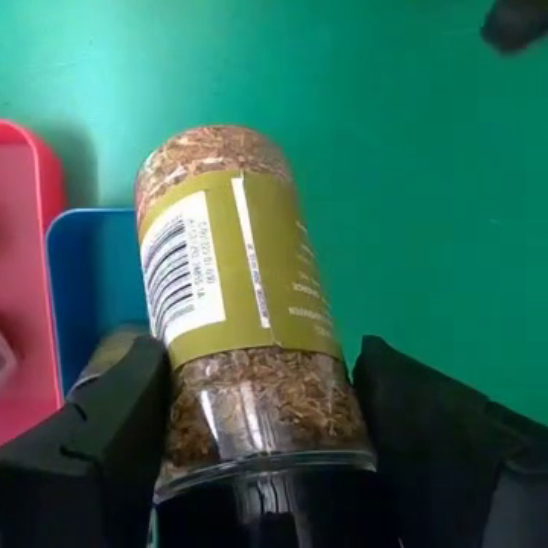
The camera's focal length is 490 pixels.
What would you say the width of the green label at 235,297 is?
3.9cm.

